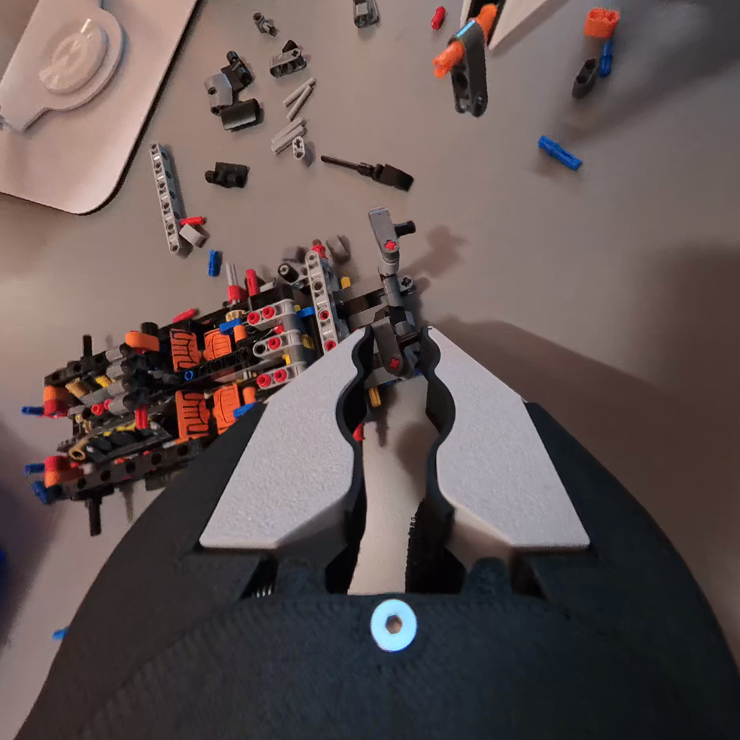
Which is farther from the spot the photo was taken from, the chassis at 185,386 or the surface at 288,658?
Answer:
the chassis at 185,386
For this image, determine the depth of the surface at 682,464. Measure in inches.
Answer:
5.7 inches
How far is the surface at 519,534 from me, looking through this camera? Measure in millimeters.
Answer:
62 millimeters
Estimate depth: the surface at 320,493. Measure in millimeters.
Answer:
72 millimeters
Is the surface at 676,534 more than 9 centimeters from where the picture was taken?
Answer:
yes
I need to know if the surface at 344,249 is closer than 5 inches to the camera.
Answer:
no
